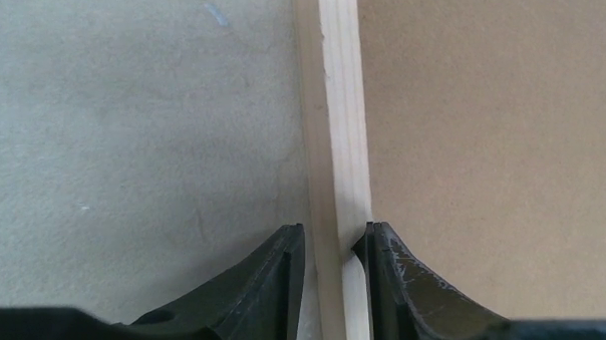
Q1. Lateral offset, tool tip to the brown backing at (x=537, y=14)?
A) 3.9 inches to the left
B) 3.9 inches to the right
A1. B

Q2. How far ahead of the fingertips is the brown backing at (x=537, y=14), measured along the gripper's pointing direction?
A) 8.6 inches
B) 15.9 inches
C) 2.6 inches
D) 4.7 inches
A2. D

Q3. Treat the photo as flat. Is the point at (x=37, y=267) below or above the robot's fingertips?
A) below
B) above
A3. A

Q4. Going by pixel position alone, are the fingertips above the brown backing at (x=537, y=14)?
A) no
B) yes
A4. A

